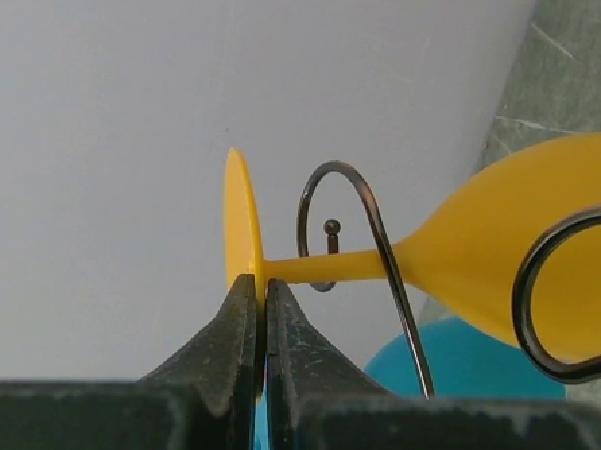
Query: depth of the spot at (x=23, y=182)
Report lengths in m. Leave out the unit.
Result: 0.399
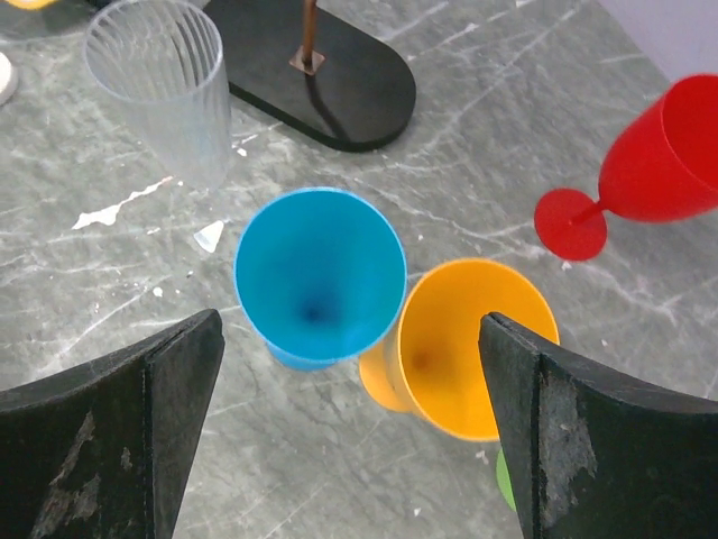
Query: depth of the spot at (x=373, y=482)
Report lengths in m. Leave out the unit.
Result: 0.338
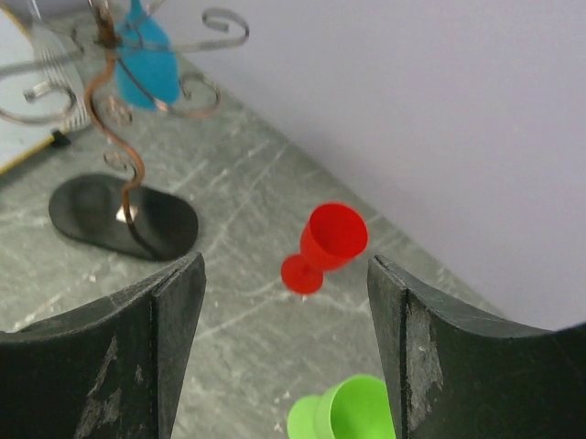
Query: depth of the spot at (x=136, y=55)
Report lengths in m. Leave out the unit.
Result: 0.423
